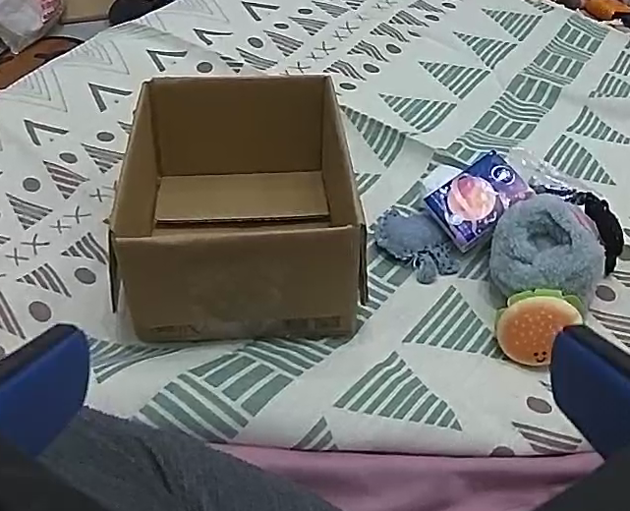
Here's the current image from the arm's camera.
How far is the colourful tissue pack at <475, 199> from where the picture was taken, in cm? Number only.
55.9
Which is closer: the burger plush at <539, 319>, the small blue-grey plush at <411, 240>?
burger plush
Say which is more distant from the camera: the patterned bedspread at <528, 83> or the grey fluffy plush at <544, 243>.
patterned bedspread
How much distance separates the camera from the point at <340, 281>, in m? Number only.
0.466
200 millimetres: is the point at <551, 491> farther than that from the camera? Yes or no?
Yes
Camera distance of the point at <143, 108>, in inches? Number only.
22.1
